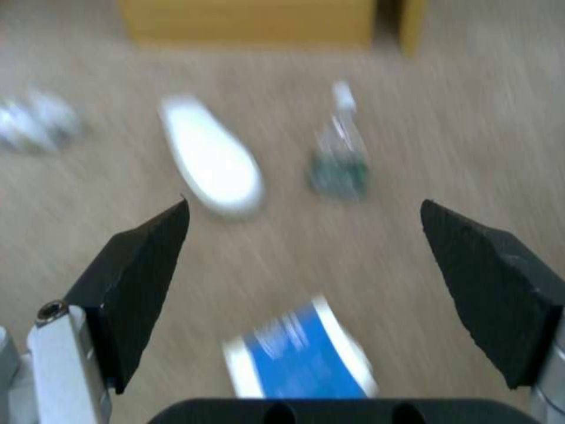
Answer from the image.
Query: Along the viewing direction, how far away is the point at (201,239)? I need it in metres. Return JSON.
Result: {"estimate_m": 0.361}
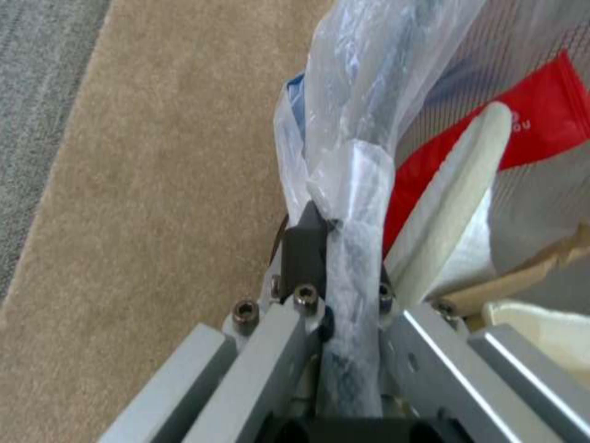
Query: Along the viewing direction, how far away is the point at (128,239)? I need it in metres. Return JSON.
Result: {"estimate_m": 0.388}
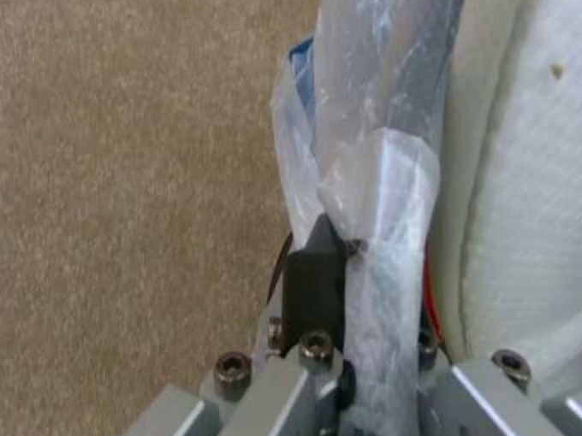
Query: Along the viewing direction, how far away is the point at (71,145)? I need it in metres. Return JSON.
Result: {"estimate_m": 0.395}
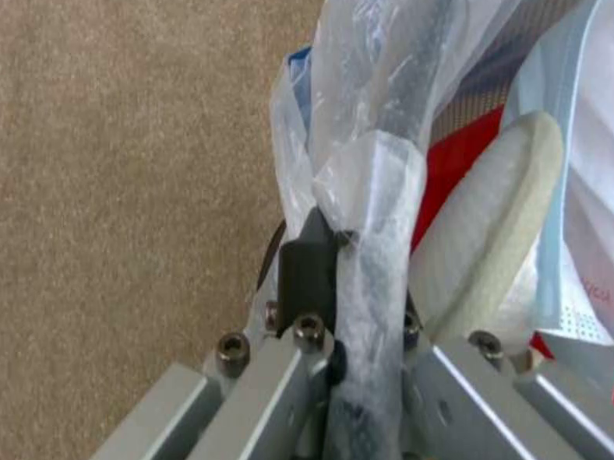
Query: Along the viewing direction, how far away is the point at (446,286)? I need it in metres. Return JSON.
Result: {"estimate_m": 0.138}
